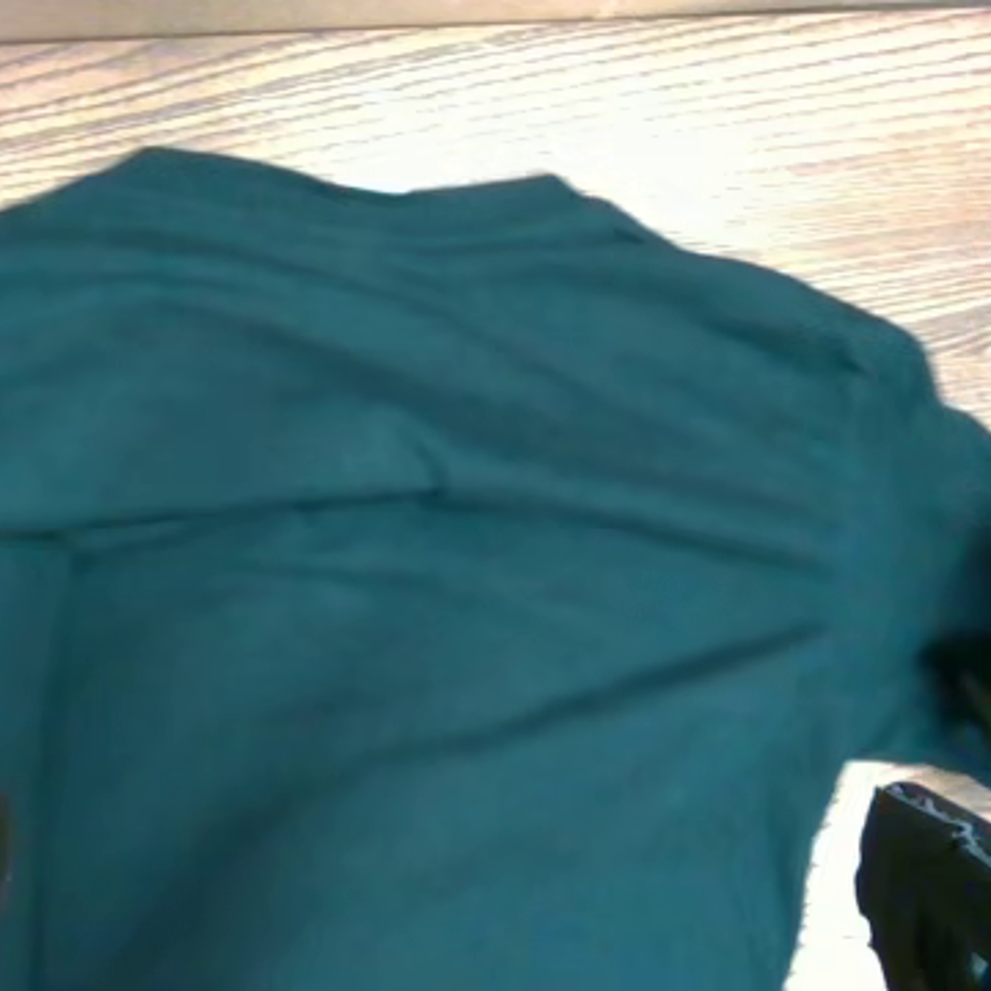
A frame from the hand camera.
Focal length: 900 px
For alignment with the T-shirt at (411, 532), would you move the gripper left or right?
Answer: left
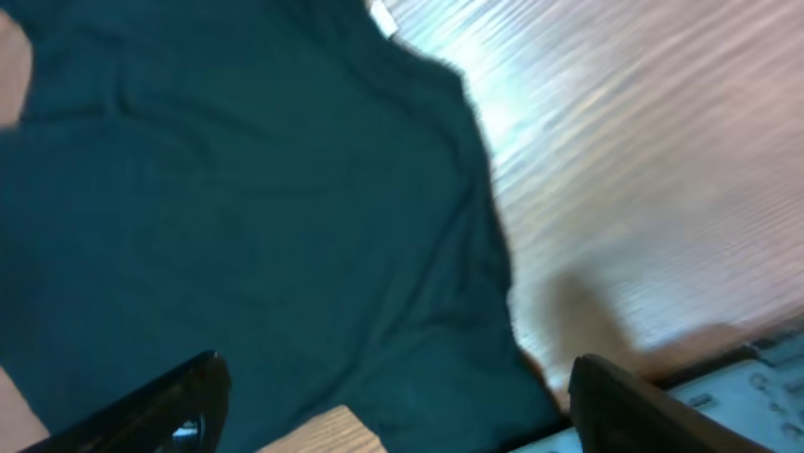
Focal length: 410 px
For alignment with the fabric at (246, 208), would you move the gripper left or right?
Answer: left
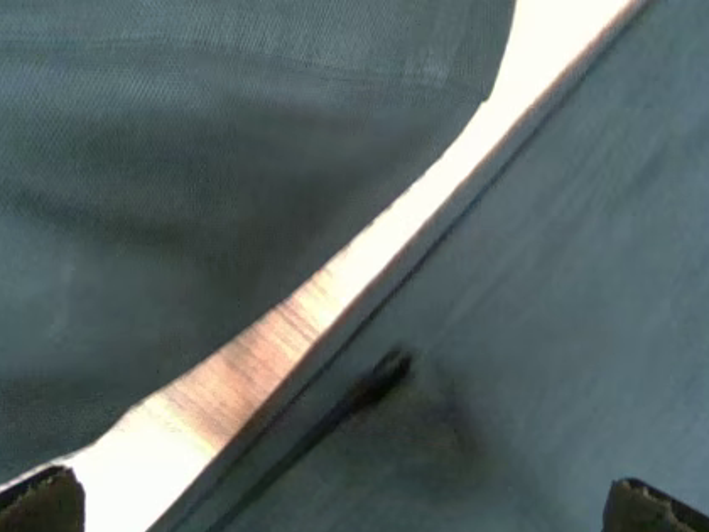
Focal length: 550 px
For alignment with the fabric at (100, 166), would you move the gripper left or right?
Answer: left
